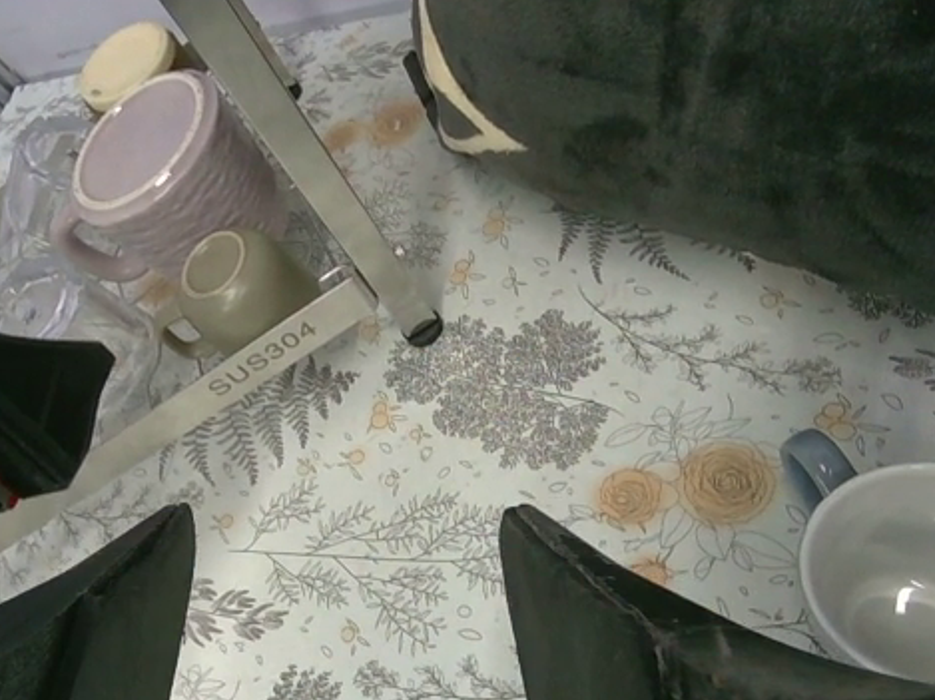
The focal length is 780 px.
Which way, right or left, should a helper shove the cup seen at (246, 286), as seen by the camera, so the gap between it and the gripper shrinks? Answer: right
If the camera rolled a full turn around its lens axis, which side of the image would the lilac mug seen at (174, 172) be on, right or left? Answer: left
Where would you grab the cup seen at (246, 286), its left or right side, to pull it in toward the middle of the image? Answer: right
